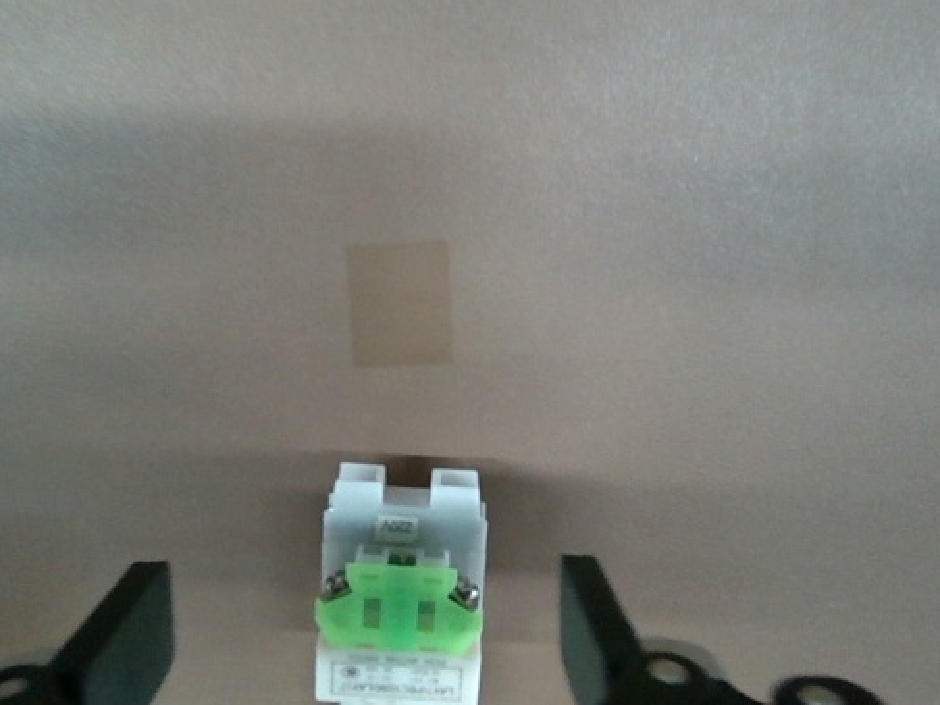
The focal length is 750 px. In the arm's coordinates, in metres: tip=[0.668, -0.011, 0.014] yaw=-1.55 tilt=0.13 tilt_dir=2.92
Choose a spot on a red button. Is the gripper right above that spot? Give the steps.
Red button: at (397, 621)
Spot straight below the gripper: (369, 583)
Offset right in the picture ~ 0.006 m
Offset up in the picture ~ -0.007 m
Picture right, in the arm's axes = (cos(yaw), sin(yaw)) = (cos(-1.55), sin(-1.55)) = (0.021, -1.000)
Picture up, in the arm's axes = (-sin(yaw), cos(yaw)) = (1.000, 0.021)
Move = offset right * picture right + offset up * picture up = 0.006 * (0.021, -1.000) + (-0.007) * (1.000, 0.021) = (-0.007, -0.006) m
Target = tip + move = (0.668, -0.011) + (-0.007, -0.006) = (0.661, -0.017) m
Length of the move = sqrt((-0.007)**2 + (-0.006)**2) = 0.009 m
Lined up (within 0.02 m)? 0.009 < 0.02, so yes
